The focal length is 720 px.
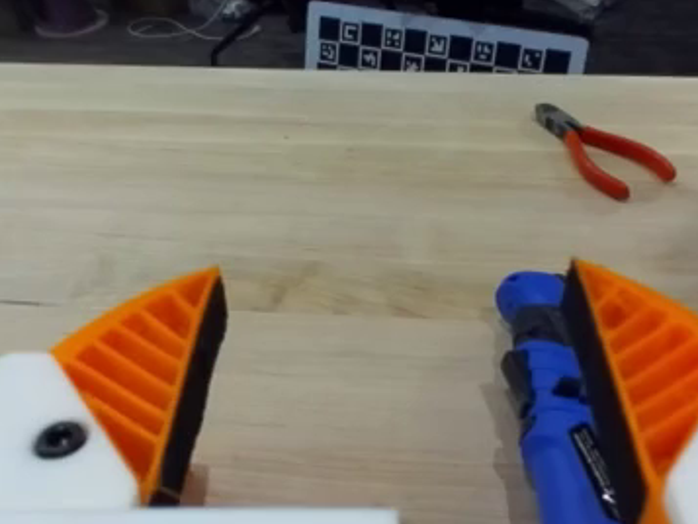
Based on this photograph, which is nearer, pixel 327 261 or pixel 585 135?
pixel 327 261

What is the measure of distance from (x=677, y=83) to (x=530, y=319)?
37.2 cm

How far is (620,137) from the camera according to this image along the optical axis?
521 mm

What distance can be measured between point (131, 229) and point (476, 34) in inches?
47.32

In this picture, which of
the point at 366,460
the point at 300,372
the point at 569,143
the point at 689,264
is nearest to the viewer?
the point at 366,460

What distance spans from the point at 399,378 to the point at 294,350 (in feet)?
0.196

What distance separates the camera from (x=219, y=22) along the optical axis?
3.248 m

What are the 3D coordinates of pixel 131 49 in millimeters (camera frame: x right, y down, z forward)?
(-918, -903, 3059)

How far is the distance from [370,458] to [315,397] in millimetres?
45

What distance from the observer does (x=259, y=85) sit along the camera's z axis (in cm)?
62.8

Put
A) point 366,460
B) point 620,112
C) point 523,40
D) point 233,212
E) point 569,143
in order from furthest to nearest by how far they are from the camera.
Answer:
1. point 523,40
2. point 620,112
3. point 569,143
4. point 233,212
5. point 366,460

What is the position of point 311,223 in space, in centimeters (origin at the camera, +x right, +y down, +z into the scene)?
(-2.4, -2.5, 47.4)

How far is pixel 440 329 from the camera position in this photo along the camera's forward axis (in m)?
0.396

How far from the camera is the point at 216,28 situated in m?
3.203

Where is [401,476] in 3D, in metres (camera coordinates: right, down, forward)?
(0.024, 0.097, 0.328)

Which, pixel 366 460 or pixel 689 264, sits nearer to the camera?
pixel 366 460

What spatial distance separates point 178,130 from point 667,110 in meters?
0.399

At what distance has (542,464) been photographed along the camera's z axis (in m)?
0.291

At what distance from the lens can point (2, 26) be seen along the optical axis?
330.8 cm

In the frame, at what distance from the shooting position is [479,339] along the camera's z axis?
38.9 centimetres

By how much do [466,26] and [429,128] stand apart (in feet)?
3.411

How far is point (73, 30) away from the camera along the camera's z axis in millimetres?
3222
